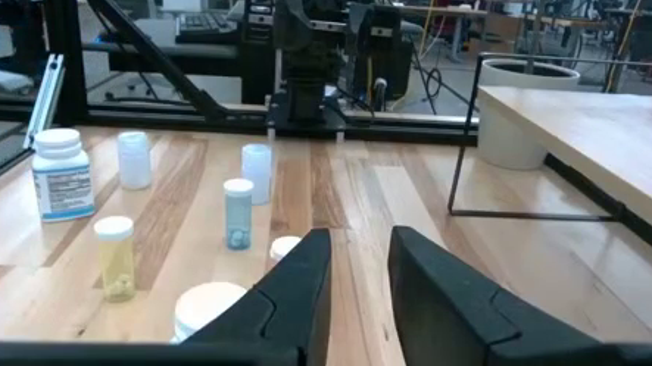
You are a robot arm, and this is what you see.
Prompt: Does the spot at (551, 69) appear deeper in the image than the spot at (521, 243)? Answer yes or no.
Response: yes

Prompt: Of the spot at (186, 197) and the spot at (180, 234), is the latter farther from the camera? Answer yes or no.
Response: no

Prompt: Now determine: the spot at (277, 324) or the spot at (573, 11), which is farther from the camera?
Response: spot at (573, 11)

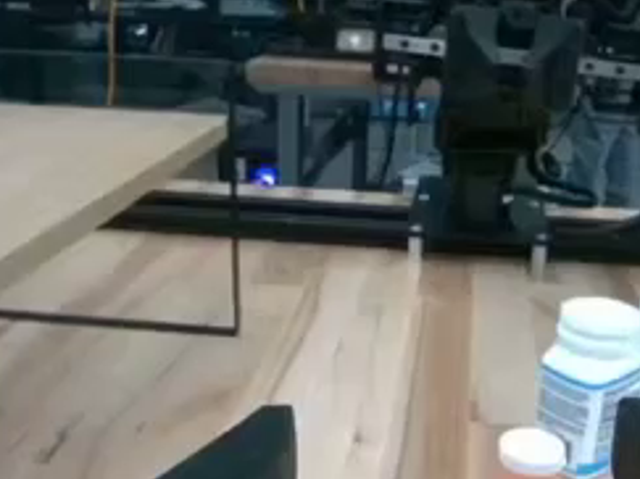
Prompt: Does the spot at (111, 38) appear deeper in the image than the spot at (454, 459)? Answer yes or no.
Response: yes

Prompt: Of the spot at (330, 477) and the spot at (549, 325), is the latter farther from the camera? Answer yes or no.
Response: yes

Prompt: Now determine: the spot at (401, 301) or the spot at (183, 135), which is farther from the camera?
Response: spot at (401, 301)

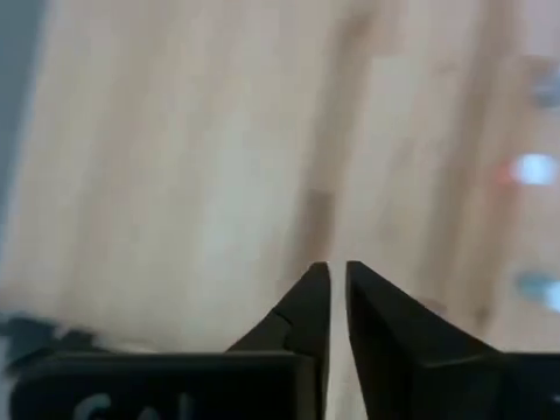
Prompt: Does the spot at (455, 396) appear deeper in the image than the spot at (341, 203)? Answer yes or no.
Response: no

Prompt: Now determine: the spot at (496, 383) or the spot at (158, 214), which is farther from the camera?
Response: spot at (158, 214)

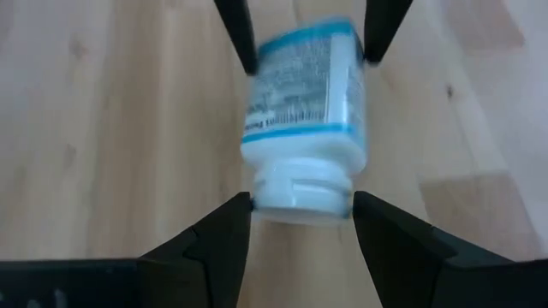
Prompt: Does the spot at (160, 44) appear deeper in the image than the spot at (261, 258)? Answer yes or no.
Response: yes

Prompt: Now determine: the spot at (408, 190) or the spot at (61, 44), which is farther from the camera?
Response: spot at (61, 44)

